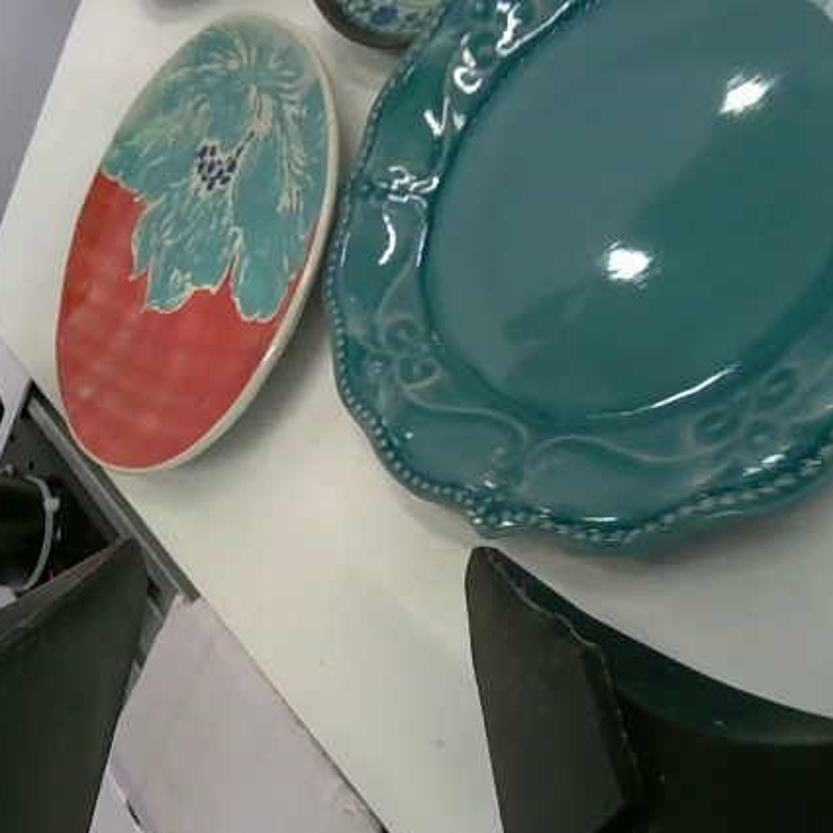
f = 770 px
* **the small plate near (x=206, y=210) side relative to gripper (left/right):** left
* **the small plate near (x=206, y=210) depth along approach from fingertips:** 252 mm
